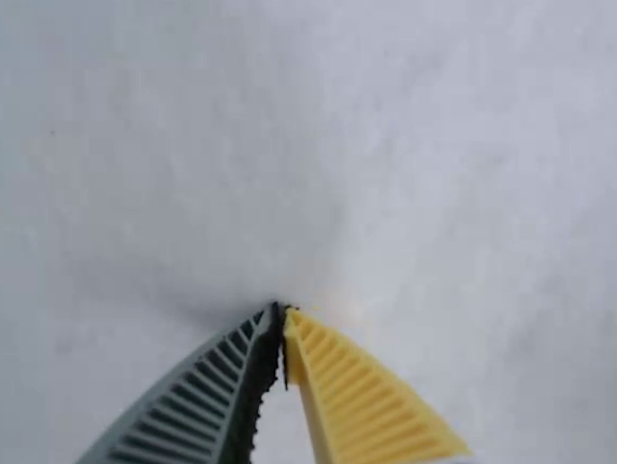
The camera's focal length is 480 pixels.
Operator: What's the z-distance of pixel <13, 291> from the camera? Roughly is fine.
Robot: 121 millimetres
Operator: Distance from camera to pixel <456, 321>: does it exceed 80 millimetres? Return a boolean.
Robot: True
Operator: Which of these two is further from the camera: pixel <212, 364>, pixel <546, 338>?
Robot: Pixel <546, 338>
